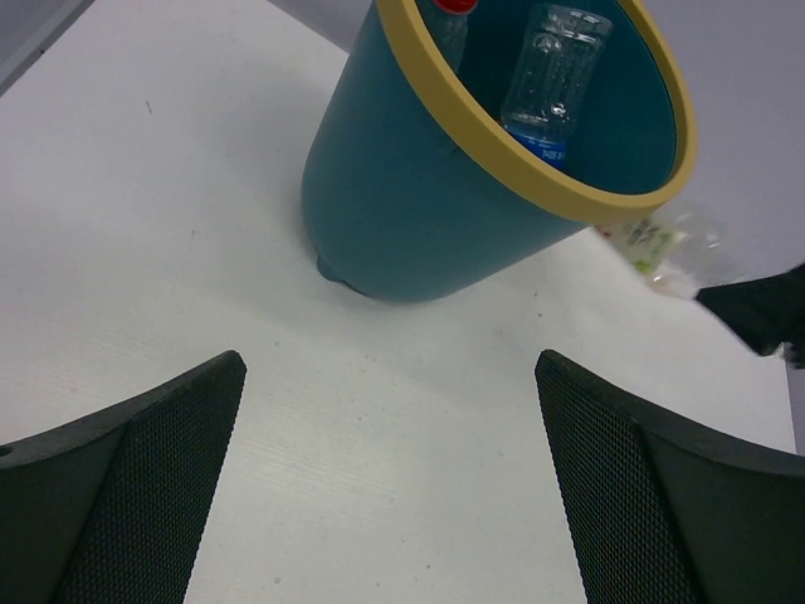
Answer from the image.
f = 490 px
- the round teal-blue yellow-rimmed plastic bin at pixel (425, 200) range from camera (centimetres): 31.1
